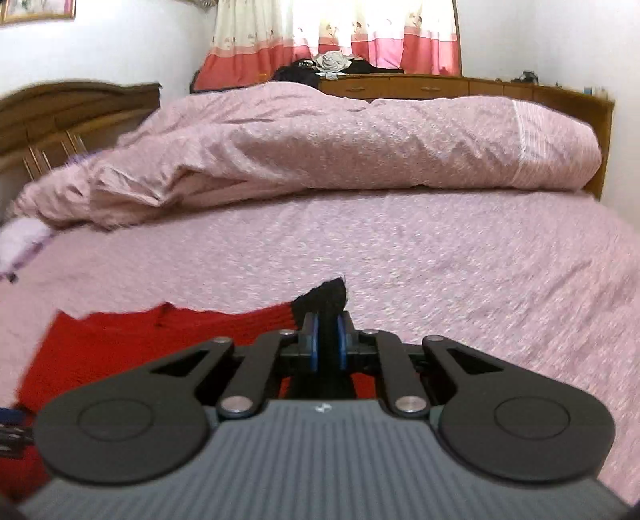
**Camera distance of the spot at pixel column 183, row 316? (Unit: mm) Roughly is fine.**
Around 325 mm.

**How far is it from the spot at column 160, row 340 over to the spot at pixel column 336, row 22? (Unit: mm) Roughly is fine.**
Around 2824 mm.

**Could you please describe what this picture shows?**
A black and grey gripper holds the black end of a red knitted item in front of a bed with pink bedding, with a wooden headboard, wooden cabinets and a curtained window beyond.

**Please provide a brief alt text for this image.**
Gripper holding red and black knitwear by a bed

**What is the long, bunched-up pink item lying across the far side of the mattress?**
A rolled-up duvet

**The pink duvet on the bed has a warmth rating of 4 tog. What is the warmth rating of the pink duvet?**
4 tog

